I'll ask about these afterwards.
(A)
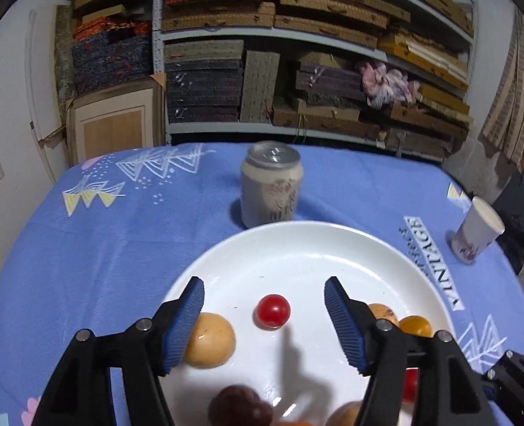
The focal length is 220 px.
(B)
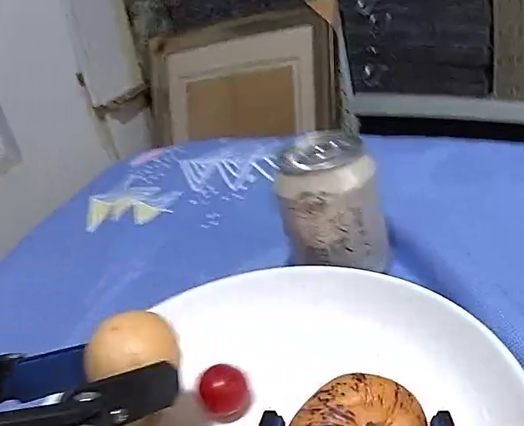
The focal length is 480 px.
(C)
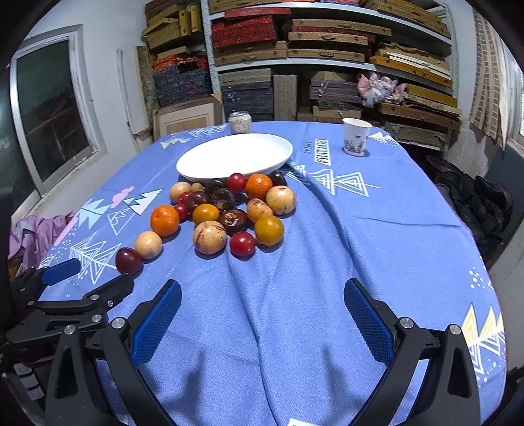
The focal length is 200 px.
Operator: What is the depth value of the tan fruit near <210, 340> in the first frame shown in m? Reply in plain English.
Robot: It's roughly 0.13m from the lens.
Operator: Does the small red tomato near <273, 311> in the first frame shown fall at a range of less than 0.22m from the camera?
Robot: yes
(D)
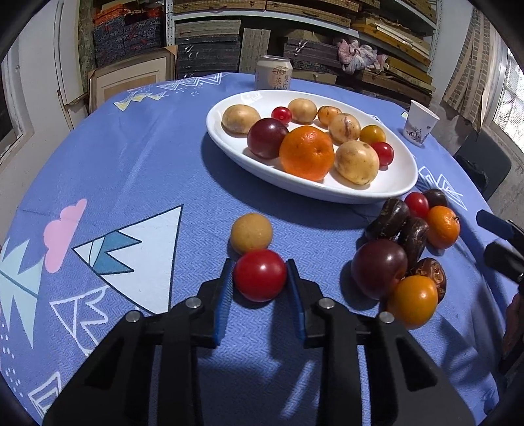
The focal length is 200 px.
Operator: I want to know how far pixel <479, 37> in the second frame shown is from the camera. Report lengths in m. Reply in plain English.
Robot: Depth: 1.04m.
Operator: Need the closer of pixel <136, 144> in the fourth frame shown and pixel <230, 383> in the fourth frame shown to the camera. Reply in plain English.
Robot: Pixel <230, 383> in the fourth frame shown is nearer.
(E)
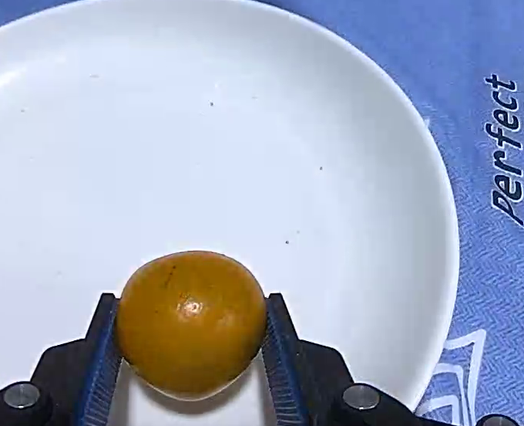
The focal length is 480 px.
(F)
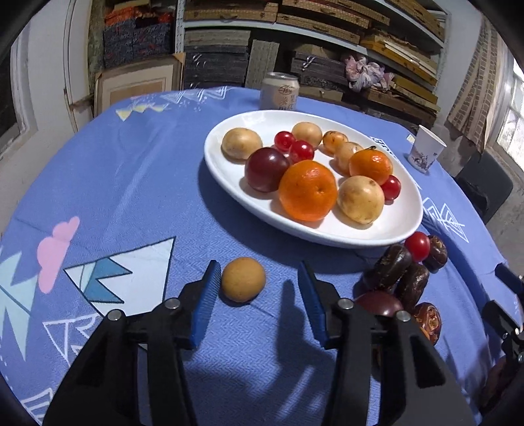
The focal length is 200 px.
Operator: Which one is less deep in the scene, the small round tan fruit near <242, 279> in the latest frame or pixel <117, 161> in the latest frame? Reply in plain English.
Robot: The small round tan fruit near <242, 279> in the latest frame is nearer.
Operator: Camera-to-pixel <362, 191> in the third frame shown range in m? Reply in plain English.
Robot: That's 0.32m.
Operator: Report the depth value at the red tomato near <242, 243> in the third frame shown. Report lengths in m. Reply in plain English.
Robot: Around 0.23m.
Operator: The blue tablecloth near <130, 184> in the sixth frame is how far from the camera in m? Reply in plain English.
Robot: It's 0.18m away.
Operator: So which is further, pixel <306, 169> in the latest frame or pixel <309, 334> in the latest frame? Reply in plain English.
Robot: Probably pixel <306, 169> in the latest frame.
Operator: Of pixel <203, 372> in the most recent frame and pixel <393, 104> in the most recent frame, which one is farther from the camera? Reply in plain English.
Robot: Pixel <393, 104> in the most recent frame is the farther one.
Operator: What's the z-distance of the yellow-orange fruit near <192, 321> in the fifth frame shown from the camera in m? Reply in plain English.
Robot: Close to 0.10m.
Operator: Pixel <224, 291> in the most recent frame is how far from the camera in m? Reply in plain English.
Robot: It's roughly 0.12m from the lens.
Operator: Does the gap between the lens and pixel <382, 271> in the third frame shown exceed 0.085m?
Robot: yes
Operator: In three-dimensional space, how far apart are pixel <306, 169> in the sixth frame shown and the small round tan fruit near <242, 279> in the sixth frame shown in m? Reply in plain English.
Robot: Looks like 0.09m.
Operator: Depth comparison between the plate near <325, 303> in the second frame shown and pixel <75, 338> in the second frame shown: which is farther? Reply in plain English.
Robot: Pixel <75, 338> in the second frame shown.
